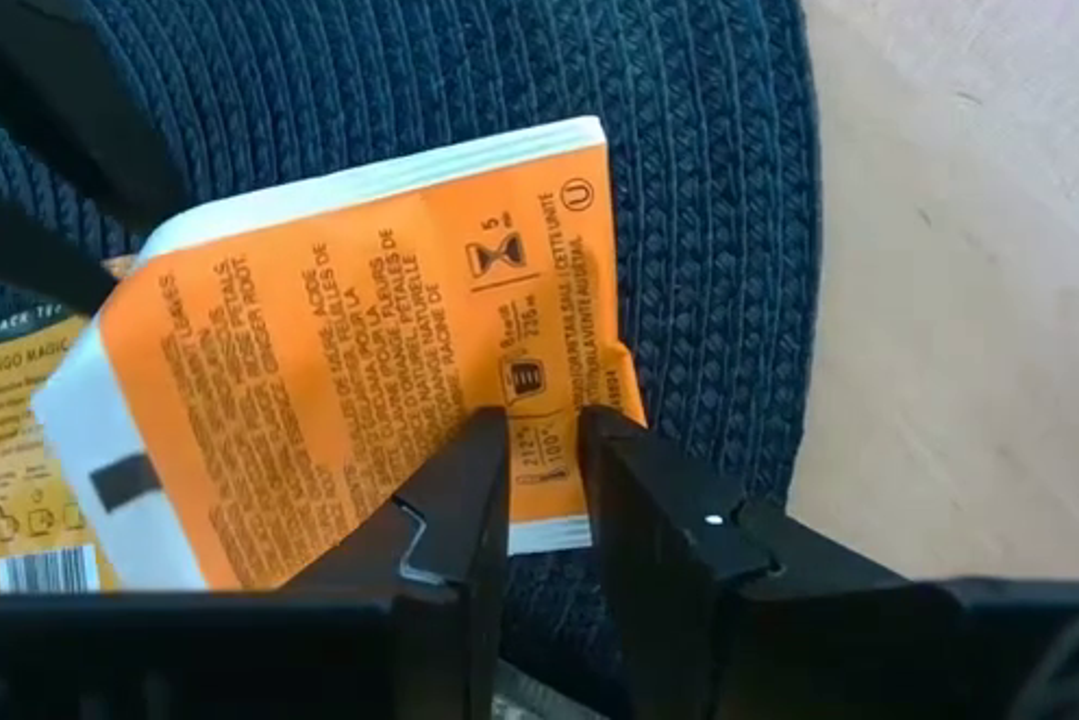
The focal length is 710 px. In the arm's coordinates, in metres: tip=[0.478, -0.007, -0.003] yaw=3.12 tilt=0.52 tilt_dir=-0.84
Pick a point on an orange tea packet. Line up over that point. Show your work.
Orange tea packet: pixel (388, 392)
Going straight down, the gripper lands at: (560, 442)
Error right in the picture ≈ -0.020 m
Error up in the picture ≈ 0.009 m
Picture right, in the arm's axes = (cos(yaw), sin(yaw)) = (cos(3.12), sin(3.12)) = (-1.000, 0.022)
Picture up, in the arm's axes = (-sin(yaw), cos(yaw)) = (-0.022, -1.000)
Move = error right · picture right + error up · picture up = -0.020 · (-1.000, 0.022) + 0.009 · (-0.022, -1.000) = (0.020, -0.009) m
New position = tip + move = (0.478, -0.007) + (0.020, -0.009) = (0.498, -0.016) m
Length of the move = √(0.020² + (-0.009)²) = 0.022 m
Already lined up (within 0.02 m)? 0.022 ≥ 0.02, so no
